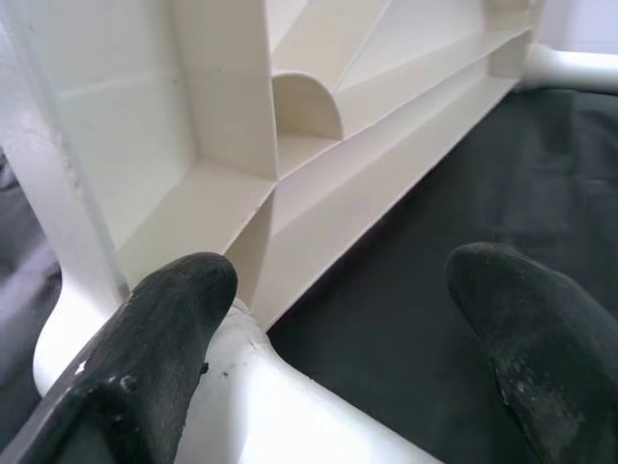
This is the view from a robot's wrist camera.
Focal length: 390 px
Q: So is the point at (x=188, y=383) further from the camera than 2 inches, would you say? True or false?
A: True.
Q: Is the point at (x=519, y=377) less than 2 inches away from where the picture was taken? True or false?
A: False.
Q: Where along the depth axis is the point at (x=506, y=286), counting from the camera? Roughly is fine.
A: It's 3 inches away.
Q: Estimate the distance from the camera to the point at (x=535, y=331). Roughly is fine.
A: Roughly 3 inches.
